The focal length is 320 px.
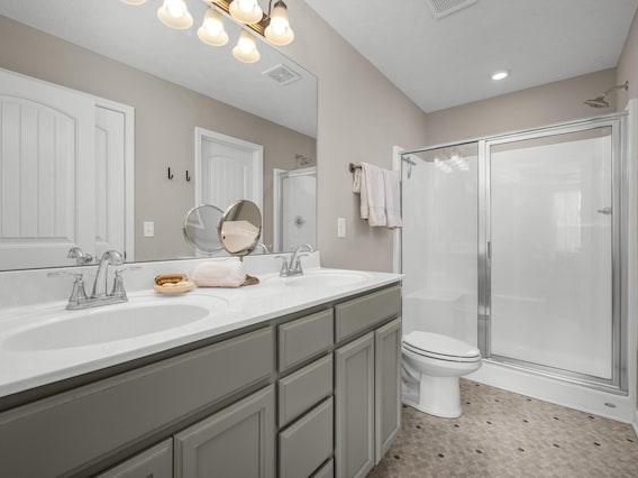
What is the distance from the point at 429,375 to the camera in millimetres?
1930

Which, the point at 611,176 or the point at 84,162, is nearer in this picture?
the point at 84,162

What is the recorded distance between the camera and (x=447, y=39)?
2.18 m

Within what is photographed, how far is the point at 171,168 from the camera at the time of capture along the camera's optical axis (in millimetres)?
1227

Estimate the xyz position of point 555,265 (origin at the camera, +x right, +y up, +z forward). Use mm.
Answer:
(1709, -191, 2383)

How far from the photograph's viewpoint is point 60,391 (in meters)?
0.49

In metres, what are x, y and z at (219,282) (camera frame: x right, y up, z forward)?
(-0.38, -0.16, 1.20)

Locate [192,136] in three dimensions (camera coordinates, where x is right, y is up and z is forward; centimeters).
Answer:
(-53, 43, 130)

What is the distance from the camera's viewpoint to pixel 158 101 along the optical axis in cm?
119

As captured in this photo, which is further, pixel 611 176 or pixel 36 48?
pixel 611 176

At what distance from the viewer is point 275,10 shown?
144 centimetres

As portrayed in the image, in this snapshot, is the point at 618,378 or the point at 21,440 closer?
the point at 21,440

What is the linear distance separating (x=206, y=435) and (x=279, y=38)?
1579 millimetres

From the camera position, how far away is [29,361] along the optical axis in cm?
50

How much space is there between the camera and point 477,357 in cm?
185

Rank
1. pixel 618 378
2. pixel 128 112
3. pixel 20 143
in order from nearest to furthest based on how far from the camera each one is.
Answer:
pixel 20 143 → pixel 128 112 → pixel 618 378

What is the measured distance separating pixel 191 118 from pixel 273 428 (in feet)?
3.88

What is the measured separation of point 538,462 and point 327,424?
119cm

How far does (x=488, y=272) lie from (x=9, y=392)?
275cm

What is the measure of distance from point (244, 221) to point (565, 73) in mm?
2870

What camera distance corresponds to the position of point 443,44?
2.23m

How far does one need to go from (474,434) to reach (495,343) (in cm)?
96

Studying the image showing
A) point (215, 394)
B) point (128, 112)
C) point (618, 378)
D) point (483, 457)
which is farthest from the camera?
point (618, 378)
